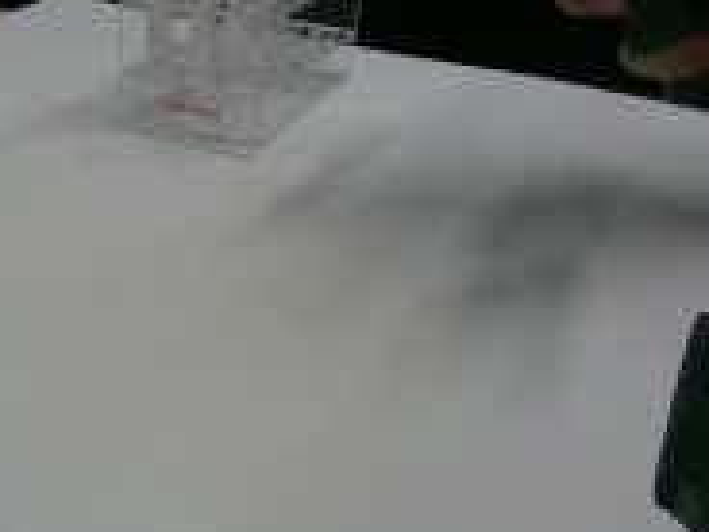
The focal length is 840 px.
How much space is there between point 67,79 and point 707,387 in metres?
0.483

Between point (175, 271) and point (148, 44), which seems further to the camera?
point (148, 44)

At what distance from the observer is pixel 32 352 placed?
0.860 feet

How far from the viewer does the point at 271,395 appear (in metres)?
0.265

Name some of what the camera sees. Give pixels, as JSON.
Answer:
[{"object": "clear tube rack", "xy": [240, 52]}]

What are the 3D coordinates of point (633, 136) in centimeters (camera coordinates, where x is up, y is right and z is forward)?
(7.4, 15.7, 53.6)

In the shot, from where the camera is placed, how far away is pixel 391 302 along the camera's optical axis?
0.329 m

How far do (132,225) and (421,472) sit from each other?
0.172 metres

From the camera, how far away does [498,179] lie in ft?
1.479

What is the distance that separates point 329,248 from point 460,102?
0.234m

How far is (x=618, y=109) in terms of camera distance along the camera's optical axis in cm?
57.8

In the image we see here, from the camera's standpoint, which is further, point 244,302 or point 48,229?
point 48,229

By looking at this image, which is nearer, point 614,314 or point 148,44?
point 614,314

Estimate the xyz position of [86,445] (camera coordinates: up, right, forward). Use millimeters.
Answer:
(-51, -76, 229)

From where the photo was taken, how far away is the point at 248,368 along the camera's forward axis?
0.275 m

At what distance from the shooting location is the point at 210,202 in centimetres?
38.0

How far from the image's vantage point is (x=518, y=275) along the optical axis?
363mm

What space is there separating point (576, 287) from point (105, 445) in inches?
8.23
